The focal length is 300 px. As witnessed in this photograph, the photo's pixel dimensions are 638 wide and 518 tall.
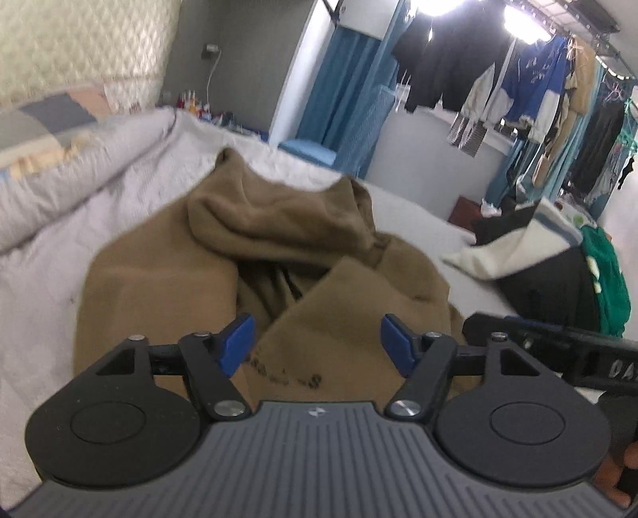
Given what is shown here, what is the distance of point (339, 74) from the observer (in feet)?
6.773

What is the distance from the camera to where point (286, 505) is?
0.034 metres

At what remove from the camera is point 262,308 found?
0.370 meters

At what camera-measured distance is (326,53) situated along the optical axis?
6.481 feet

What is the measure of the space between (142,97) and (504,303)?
1390 mm

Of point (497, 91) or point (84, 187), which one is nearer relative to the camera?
point (84, 187)

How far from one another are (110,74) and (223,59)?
0.802m

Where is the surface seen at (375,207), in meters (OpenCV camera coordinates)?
(0.152, -0.118, 0.815)

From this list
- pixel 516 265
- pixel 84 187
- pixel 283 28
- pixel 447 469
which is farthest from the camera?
pixel 283 28

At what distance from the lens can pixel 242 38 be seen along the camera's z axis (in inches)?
50.24

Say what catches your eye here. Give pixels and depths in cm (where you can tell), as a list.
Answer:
- grey bedspread [39, 286]
- brown hooded sweatshirt [279, 247]: 38.2 cm

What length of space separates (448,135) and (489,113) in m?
0.573

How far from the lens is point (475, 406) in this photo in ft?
0.183

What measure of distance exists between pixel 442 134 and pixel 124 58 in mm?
2311

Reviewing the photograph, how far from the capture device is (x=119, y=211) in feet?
1.431

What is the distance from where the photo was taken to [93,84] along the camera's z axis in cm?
63.2

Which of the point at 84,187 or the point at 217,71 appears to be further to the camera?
the point at 217,71

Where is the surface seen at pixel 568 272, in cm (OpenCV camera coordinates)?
(56.7, 5.2, 51.1)
